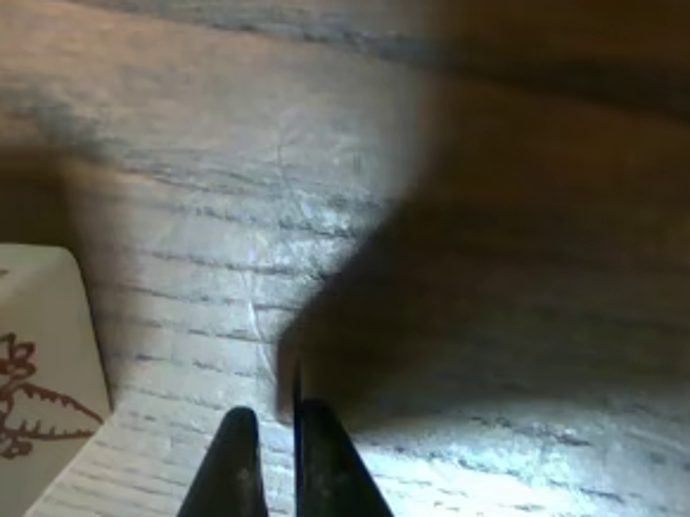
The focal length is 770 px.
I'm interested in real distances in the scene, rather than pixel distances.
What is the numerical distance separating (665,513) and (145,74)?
0.078 metres

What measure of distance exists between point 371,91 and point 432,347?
0.102 feet

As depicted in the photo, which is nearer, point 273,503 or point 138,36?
point 138,36

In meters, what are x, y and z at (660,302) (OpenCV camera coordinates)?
(0.032, 0.004, 0.084)

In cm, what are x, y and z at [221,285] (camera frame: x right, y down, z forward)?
(-1.6, 0.3, 9.8)

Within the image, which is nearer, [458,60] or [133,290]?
[458,60]

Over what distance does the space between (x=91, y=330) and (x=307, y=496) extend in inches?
1.84

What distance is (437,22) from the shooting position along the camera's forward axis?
77mm

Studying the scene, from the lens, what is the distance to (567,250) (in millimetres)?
84

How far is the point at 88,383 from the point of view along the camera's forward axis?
106 millimetres

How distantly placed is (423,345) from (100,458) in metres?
0.057

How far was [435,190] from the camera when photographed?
0.085m

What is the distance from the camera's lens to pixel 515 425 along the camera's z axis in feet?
0.311

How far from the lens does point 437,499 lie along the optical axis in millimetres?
103

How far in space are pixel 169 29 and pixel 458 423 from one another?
5.8cm

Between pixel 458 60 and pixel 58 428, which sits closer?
pixel 458 60

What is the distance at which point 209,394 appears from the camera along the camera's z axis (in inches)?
4.19

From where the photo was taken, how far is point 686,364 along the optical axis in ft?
0.281

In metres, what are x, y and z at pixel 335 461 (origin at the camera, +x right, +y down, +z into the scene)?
(-0.001, 0.020, 0.079)

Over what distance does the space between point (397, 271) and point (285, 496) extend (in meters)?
0.040

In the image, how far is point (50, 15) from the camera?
89mm
